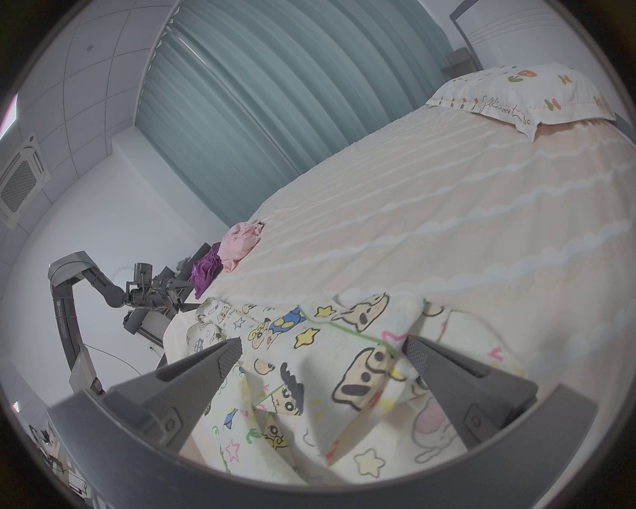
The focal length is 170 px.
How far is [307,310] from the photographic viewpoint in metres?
0.175

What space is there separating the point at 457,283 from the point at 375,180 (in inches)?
12.23

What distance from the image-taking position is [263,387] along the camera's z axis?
159mm

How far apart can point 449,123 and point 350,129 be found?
1.032 m

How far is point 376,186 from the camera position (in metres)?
0.338

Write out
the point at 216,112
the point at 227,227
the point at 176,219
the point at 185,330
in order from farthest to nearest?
the point at 227,227 > the point at 176,219 > the point at 216,112 > the point at 185,330

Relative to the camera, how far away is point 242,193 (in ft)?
6.388

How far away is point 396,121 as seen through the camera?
0.762 m

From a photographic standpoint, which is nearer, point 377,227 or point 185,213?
point 377,227

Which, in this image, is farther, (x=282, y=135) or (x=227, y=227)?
(x=227, y=227)

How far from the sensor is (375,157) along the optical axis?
1.594 feet

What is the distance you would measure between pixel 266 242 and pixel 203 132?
6.446 ft

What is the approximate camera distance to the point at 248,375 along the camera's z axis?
17.4cm

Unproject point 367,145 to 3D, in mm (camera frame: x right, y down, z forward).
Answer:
(231, -510, 699)

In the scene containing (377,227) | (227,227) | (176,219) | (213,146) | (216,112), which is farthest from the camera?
(227,227)

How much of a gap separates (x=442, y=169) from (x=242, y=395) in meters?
0.418

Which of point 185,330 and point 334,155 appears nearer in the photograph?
point 185,330

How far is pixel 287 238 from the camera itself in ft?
1.471

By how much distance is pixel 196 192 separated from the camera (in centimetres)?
216.7

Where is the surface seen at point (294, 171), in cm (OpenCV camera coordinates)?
(-22.9, -80.9, 155.9)

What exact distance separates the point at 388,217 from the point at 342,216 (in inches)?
4.40

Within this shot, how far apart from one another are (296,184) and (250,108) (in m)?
0.961

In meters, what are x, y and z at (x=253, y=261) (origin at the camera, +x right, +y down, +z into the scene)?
(-0.193, 0.021, 0.496)
